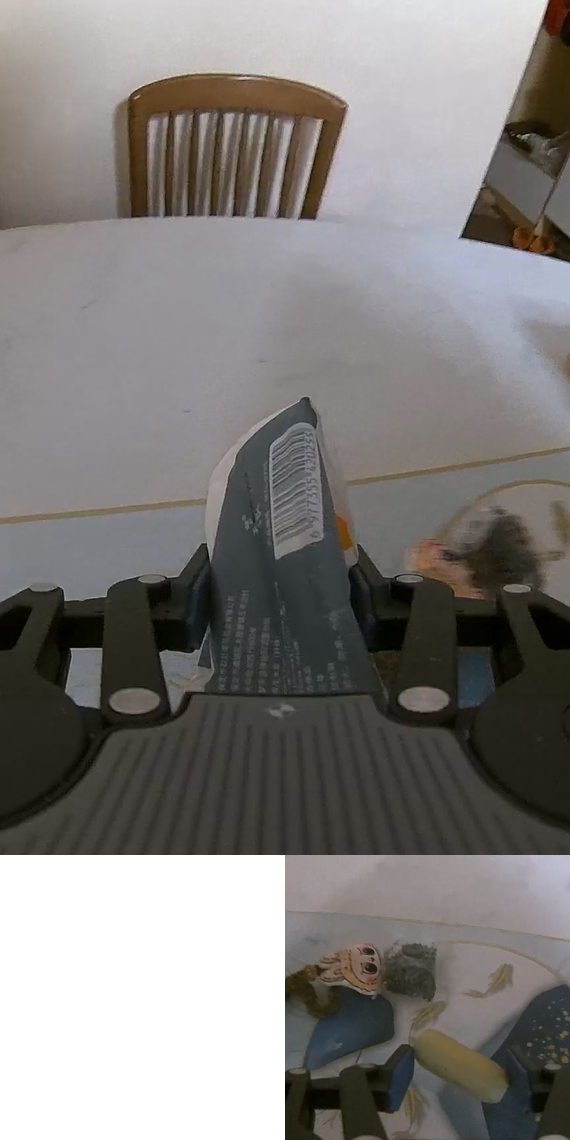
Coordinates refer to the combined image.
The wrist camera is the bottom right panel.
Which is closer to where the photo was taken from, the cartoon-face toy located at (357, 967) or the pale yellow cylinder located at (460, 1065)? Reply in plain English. Of the cartoon-face toy located at (357, 967) and the pale yellow cylinder located at (460, 1065), the one in front from the camera's view is the pale yellow cylinder.
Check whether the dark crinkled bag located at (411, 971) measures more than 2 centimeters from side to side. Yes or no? yes
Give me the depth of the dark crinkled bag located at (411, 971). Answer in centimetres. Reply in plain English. The dark crinkled bag located at (411, 971) is at a depth of 25.2 centimeters.
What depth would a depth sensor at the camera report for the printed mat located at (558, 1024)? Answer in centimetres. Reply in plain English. Looking through the camera, the printed mat located at (558, 1024) is about 24.9 centimeters away.
